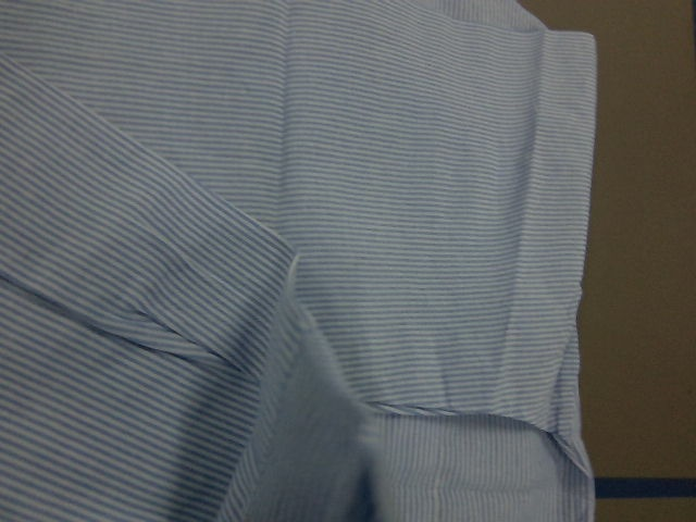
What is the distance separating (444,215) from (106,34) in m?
0.15

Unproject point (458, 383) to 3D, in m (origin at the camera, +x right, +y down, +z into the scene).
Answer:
(0.048, 0.052, 0.220)

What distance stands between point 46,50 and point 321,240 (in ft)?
0.39

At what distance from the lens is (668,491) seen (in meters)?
0.26

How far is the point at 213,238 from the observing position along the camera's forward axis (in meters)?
0.19

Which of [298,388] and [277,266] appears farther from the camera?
[277,266]

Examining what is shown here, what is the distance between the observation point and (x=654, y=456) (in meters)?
0.26

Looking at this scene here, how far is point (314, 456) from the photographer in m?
0.15

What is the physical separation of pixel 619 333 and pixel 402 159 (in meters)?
0.15

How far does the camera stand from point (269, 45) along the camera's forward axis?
0.21 meters

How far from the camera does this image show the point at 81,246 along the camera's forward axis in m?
0.17

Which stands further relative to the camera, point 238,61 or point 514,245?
point 514,245

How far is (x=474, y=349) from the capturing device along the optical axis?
226 millimetres

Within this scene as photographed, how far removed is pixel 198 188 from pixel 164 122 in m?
0.03

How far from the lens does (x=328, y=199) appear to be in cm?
21.0

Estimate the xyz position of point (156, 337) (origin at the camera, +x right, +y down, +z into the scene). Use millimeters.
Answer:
(-64, 25, 169)

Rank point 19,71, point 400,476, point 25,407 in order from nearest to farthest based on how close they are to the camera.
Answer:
point 25,407 < point 19,71 < point 400,476

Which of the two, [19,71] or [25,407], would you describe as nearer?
[25,407]

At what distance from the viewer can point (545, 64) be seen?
0.925ft

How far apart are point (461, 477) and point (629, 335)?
13.1cm

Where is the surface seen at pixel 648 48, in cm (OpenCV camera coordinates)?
(19.9, -14.3, 33.3)

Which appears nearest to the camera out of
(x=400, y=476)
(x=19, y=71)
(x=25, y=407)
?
(x=25, y=407)

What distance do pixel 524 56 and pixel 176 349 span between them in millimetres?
235
